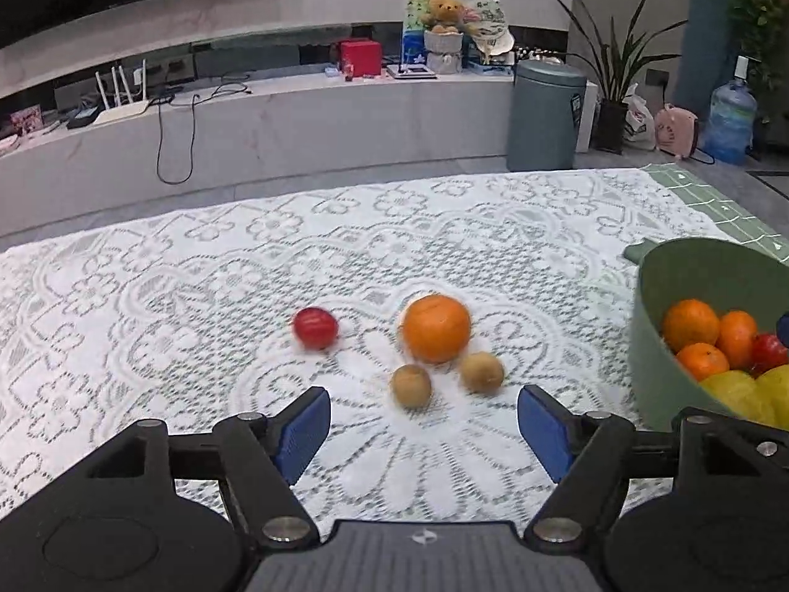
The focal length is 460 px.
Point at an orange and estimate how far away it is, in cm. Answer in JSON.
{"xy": [437, 328], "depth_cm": 29.6}
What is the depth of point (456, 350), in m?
0.30
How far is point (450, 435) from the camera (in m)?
0.27
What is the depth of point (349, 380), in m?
0.30
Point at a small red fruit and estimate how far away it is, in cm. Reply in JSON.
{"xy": [315, 328], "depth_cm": 31.0}
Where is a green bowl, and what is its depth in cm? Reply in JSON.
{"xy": [731, 268], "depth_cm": 30.8}
